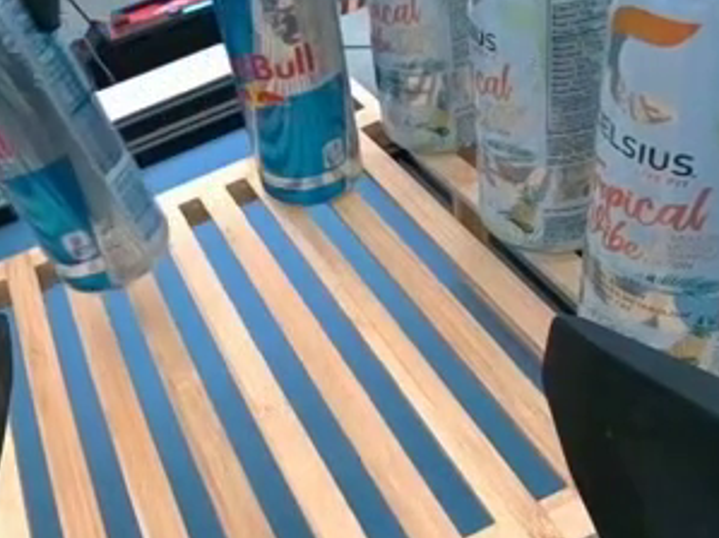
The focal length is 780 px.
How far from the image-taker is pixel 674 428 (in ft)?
0.289

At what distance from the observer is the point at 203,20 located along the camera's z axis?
196.4cm

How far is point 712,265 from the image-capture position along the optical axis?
25.1 cm

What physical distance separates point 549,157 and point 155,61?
1.831 m

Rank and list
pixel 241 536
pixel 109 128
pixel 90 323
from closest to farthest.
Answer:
1. pixel 241 536
2. pixel 109 128
3. pixel 90 323

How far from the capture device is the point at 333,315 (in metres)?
0.341

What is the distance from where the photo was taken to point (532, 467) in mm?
286

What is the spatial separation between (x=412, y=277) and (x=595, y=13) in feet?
0.430

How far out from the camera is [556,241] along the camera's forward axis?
33.3 cm

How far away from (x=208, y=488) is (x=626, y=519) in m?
0.211

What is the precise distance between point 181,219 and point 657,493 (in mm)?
331

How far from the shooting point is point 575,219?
325 millimetres

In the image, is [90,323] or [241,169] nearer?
[90,323]

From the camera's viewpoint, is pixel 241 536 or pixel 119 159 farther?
pixel 119 159

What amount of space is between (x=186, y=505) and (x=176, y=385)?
0.053 m

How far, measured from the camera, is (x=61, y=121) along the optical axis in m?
0.276

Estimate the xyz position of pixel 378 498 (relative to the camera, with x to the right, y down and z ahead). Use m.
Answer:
(0.005, 0.079, 0.281)

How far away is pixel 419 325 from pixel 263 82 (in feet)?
0.408

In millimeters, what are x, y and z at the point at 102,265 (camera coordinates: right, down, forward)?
(-108, -1, 312)

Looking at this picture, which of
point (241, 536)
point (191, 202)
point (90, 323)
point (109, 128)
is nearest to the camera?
point (241, 536)

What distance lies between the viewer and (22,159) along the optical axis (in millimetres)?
274

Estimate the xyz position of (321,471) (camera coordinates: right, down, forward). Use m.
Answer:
(-0.015, 0.072, 0.283)
